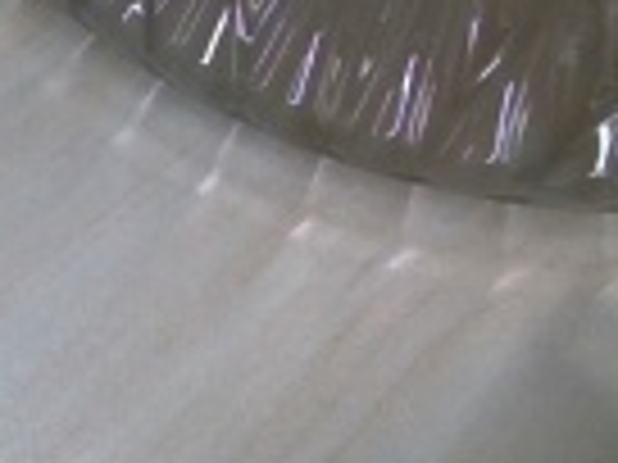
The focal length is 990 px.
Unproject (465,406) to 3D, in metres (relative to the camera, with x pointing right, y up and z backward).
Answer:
(0.016, -0.018, -0.108)

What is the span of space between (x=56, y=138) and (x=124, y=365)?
0.03 metres

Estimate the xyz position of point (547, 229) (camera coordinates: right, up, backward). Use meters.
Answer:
(0.026, 0.000, -0.120)

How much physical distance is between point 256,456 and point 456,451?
0.02 m

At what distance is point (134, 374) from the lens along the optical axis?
0.334ft

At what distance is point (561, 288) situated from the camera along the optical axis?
11.7cm

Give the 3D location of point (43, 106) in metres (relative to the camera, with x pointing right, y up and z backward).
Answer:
(-0.032, 0.015, -0.115)

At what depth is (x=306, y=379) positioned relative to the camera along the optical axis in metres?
0.11

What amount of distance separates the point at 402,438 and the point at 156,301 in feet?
0.10

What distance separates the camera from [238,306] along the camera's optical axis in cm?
10.8

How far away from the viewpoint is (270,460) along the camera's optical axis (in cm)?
10.1

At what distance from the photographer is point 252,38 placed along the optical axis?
4.37 inches

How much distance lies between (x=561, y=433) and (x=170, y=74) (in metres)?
0.06

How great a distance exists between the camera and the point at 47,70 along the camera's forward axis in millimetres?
117

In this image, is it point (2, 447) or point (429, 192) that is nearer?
point (2, 447)

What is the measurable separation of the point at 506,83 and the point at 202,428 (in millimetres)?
48

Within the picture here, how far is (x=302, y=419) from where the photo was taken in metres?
0.10

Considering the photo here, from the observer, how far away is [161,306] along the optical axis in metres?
0.11

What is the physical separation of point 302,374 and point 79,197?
32 mm
